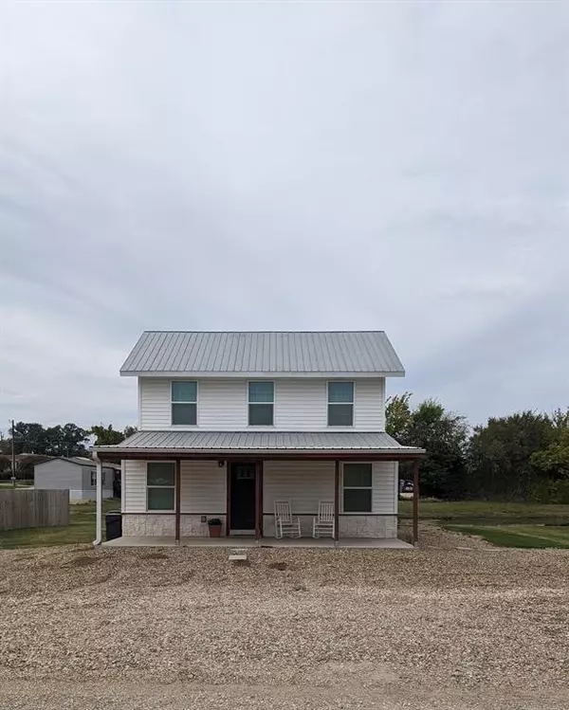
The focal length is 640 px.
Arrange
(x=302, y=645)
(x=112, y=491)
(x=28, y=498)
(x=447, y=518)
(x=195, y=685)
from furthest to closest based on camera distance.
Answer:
(x=112, y=491) > (x=447, y=518) > (x=28, y=498) > (x=302, y=645) > (x=195, y=685)

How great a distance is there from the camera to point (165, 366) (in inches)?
743

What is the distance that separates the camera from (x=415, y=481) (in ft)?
54.0

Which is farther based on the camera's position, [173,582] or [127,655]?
[173,582]

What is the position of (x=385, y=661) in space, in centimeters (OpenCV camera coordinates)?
(104, 315, 661)

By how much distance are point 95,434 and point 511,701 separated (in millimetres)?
46820

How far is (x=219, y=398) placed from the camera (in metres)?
19.0

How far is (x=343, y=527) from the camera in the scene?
1812cm

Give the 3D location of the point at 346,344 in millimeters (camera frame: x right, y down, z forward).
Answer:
(2012, -338, 20844)

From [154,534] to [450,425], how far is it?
101 ft

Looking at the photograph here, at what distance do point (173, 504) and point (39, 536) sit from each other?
205 inches

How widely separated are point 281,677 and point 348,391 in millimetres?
13176

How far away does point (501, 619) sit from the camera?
855 centimetres

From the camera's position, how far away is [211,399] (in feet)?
62.1

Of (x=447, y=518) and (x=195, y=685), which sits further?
(x=447, y=518)

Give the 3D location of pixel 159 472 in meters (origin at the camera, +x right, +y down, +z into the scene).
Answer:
(-3.56, 3.35, 18.34)

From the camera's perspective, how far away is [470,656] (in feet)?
22.4

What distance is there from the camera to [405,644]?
23.8ft

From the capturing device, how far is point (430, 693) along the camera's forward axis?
5703 mm

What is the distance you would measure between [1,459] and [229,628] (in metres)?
71.3

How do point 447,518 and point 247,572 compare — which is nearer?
point 247,572

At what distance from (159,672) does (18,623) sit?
3039mm

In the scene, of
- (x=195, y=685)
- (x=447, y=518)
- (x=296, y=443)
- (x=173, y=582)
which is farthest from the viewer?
(x=447, y=518)
